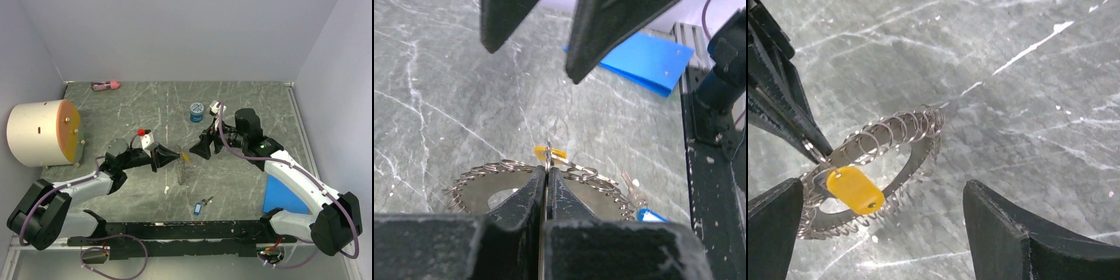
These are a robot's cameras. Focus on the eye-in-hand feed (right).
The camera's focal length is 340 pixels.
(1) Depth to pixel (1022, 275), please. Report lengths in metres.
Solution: 0.083m
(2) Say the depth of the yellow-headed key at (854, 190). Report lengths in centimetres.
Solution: 20.2cm
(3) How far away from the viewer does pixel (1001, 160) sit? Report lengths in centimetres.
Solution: 34.6cm
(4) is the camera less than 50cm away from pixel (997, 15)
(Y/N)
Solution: Y
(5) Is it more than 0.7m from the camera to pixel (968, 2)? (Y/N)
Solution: N
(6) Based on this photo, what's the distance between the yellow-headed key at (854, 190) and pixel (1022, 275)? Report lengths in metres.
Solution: 0.138m
